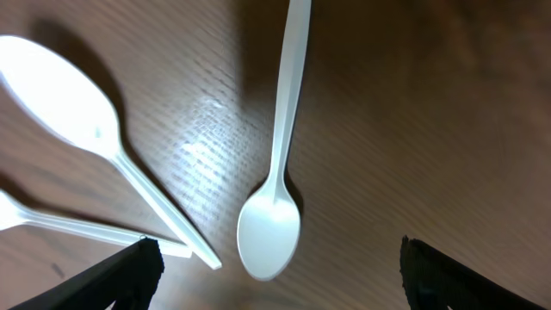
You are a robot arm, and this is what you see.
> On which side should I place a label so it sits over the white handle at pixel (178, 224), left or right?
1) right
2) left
2
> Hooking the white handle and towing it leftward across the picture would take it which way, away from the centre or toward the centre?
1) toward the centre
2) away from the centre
2
